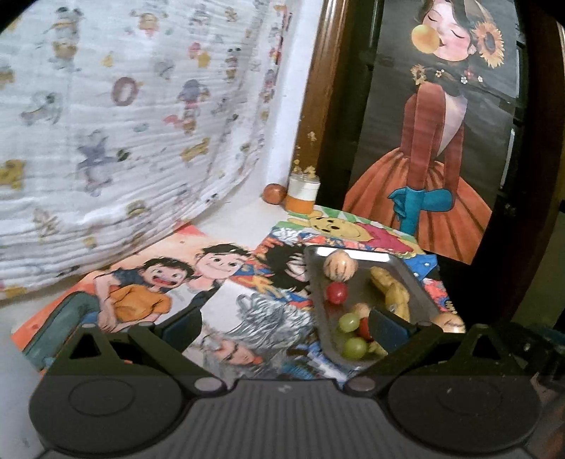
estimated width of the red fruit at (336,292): 3 centimetres
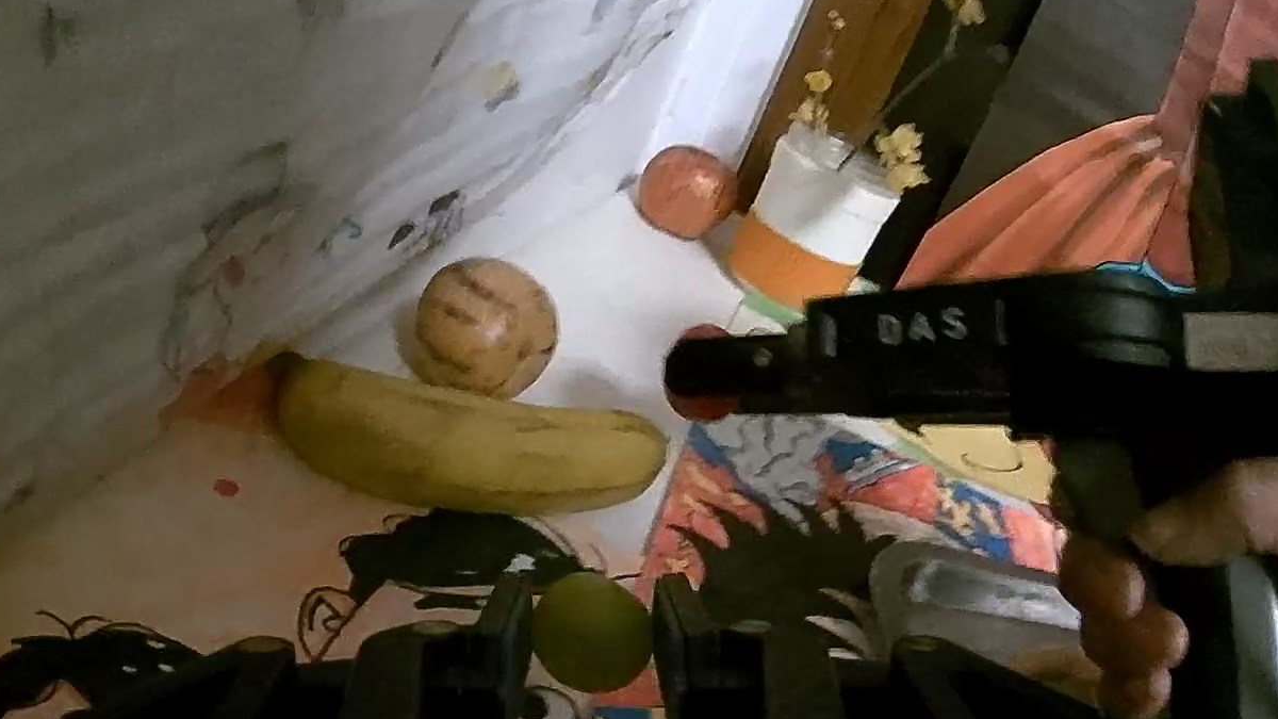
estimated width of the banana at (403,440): 3 centimetres
